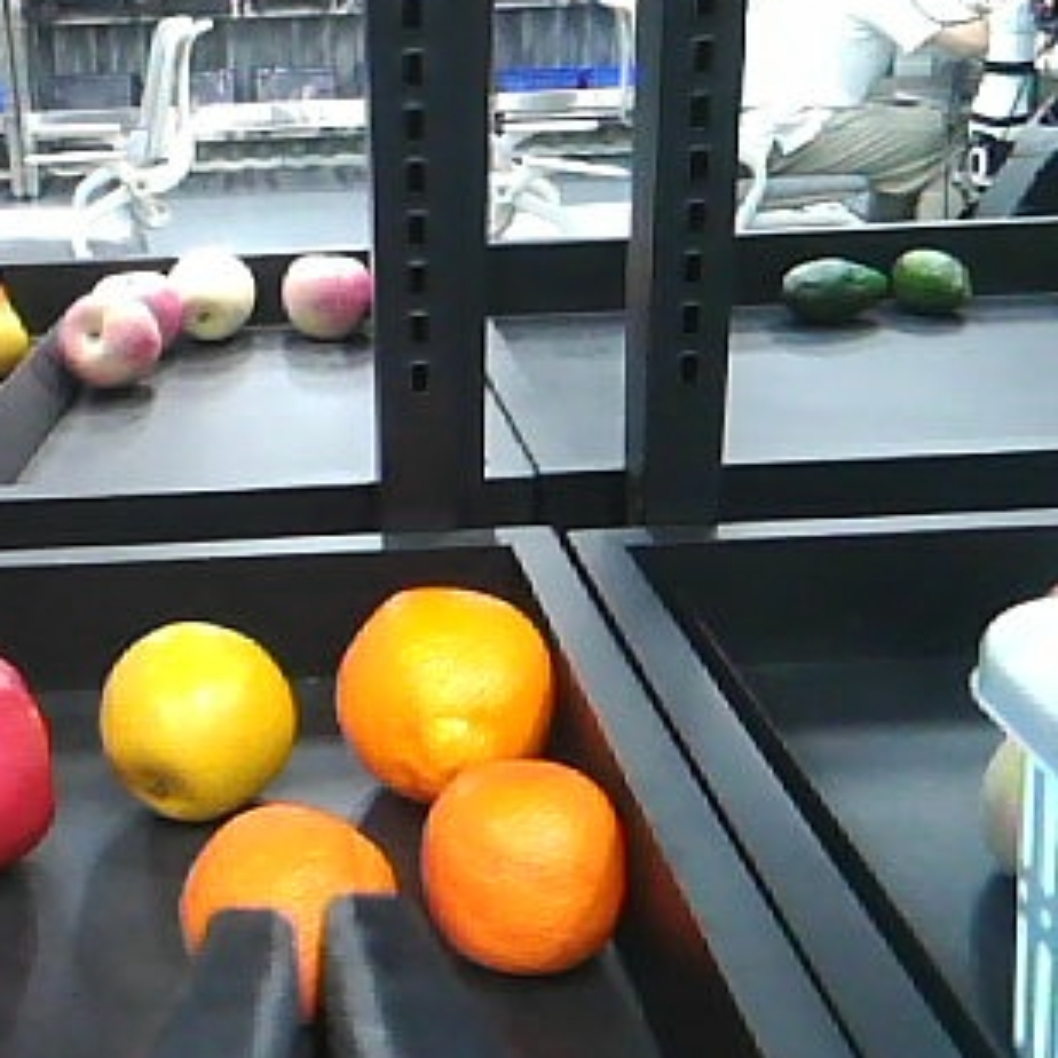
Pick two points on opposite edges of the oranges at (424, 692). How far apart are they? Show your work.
Real span ≈ 9.5 cm
Edges: (341, 728), (546, 640)
Span in pixels = √((546 − 341)² + (728 − 640)²) = 223 px
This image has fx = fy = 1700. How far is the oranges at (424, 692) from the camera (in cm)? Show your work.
Distance = focal length × real span ÷ span in pixels = 1700 × 9.5 ÷ 223 = 72.4 cm
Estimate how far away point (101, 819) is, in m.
0.736
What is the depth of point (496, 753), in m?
0.696
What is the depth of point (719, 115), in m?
0.795
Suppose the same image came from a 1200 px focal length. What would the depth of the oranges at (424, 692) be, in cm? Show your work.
Distance = focal length × real span ÷ span in pixels = 1200 × 9.5 ÷ 223 = 51.1 cm
